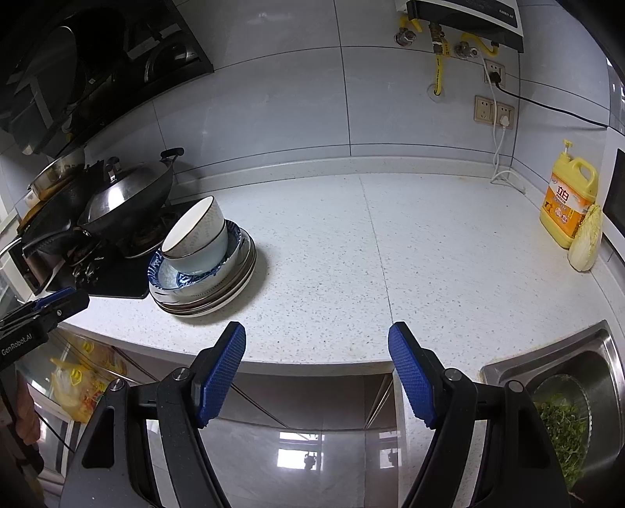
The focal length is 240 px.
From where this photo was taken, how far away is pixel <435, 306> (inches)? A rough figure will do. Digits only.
12

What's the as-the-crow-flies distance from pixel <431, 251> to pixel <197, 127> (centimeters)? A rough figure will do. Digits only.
70

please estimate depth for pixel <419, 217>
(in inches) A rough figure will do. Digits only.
18

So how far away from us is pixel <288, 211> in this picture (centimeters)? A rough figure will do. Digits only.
53

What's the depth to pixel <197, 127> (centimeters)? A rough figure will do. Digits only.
58

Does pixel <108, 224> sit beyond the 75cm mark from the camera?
No.

